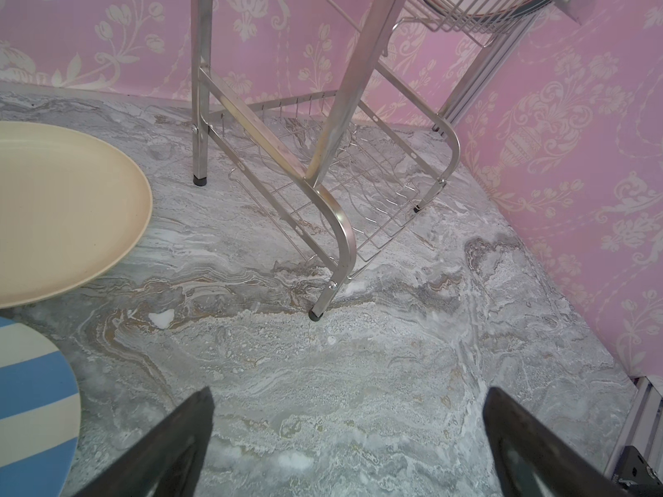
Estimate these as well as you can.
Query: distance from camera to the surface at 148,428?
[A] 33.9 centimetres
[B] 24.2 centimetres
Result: B
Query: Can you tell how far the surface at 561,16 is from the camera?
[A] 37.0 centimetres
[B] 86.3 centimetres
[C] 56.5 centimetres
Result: C
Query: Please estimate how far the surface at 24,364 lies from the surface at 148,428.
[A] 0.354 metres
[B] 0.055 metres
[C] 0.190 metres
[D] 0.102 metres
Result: D
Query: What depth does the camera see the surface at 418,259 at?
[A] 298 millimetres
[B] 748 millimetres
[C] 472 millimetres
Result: C
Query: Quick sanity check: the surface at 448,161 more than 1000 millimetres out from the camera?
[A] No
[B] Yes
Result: A
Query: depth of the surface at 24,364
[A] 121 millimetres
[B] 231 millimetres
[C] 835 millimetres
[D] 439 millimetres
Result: B
